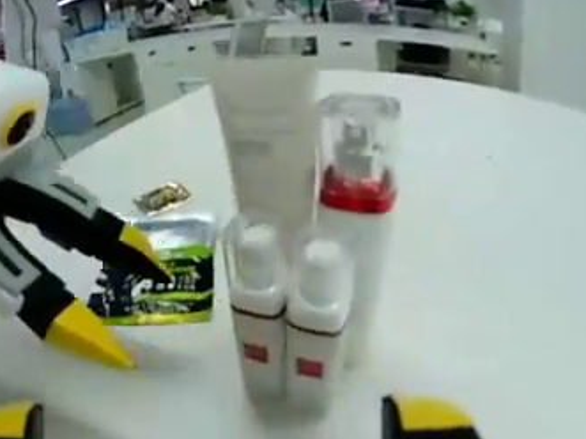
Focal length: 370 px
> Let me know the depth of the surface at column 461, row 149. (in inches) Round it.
Roughly 21 in.
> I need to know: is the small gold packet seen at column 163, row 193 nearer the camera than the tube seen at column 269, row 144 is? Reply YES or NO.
NO.
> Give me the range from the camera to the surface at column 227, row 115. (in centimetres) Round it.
Roughly 19 cm.
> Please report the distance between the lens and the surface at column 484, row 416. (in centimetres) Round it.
Roughly 19 cm.
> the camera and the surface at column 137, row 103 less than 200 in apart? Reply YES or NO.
YES.
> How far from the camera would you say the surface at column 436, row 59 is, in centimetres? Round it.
Roughly 296 cm.
